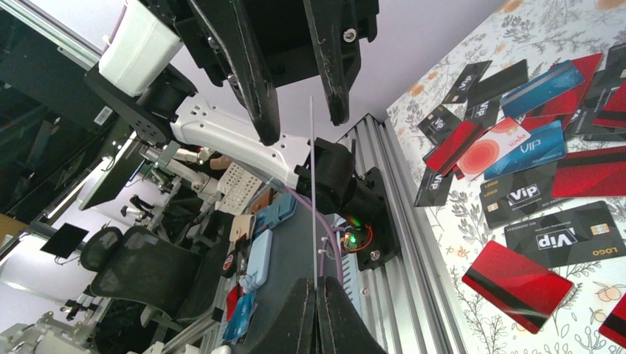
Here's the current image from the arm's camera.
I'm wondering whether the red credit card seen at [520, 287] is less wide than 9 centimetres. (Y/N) Y
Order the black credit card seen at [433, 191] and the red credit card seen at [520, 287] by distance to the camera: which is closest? red credit card
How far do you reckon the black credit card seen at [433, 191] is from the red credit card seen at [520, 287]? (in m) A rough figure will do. 0.18
